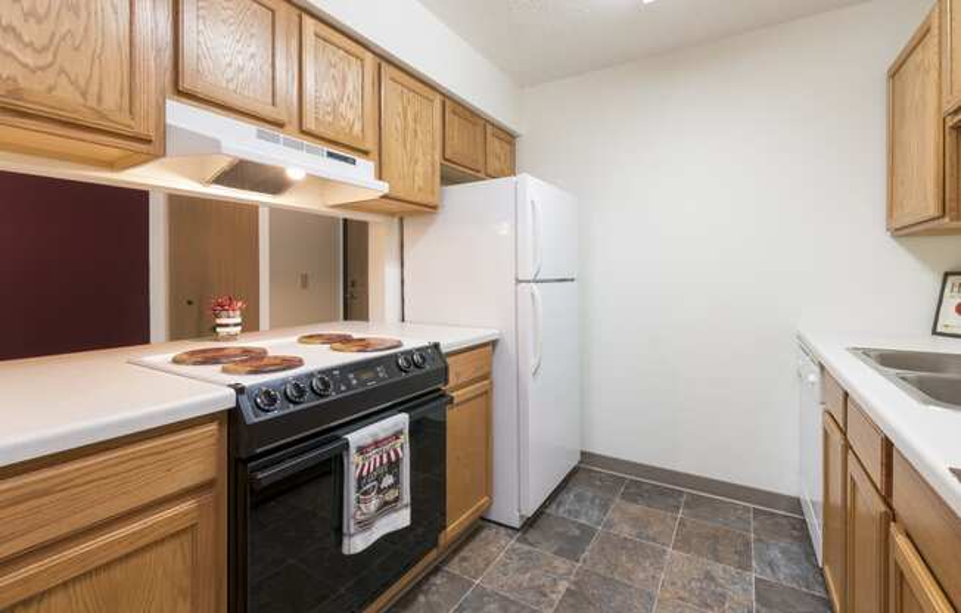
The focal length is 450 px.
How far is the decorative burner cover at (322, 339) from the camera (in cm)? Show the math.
Opposite edges: (297, 338), (353, 338)
Actual size ≈ 21.4 cm
Size in the image = 353 − 297 = 56 px
Depth = focal length × actual size / size in the image = 450 × 21.4 / 56 = 172.0 cm
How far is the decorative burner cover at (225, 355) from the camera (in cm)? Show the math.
Opposite edges: (171, 359), (267, 352)
Actual size ≈ 28.7 cm
Size in the image = √((267 − 171)² + (359 − 352)²) = 96 px
Depth = focal length × actual size / size in the image = 450 × 28.7 / 96 = 134.5 cm
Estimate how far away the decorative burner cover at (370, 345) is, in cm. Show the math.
Opposite edges: (330, 345), (402, 345)
Actual size ≈ 24.8 cm
Size in the image = 402 − 330 = 72 px
Depth = focal length × actual size / size in the image = 450 × 24.8 / 72 = 155.0 cm
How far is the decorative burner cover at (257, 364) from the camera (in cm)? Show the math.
Opposite edges: (221, 369), (303, 360)
Actual size ≈ 22.2 cm
Size in the image = √((303 − 221)² + (369 − 360)²) = 82 px
Depth = focal length × actual size / size in the image = 450 × 22.2 / 82 = 121.8 cm
